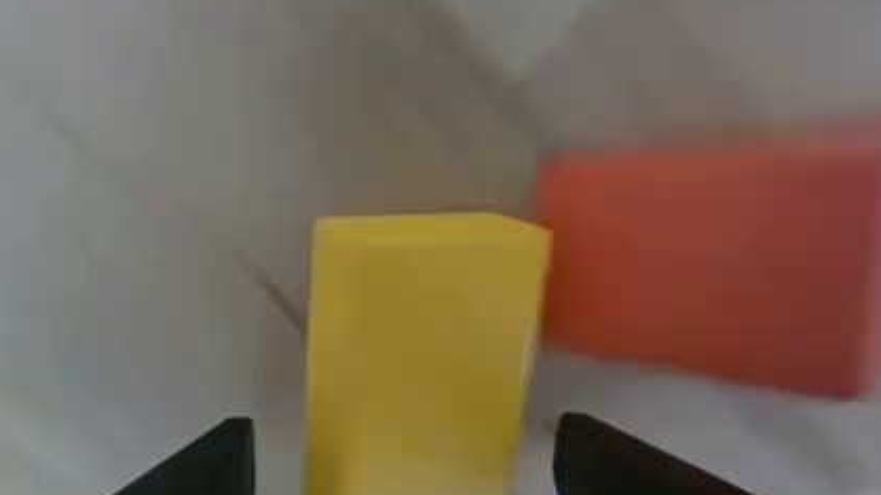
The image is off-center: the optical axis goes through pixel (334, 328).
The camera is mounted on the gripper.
The yellow bar's position minus the fingertip position, in camera axes x forward, y left, z up, units of metres: what is it? Answer: (-0.028, 0.000, 0.025)
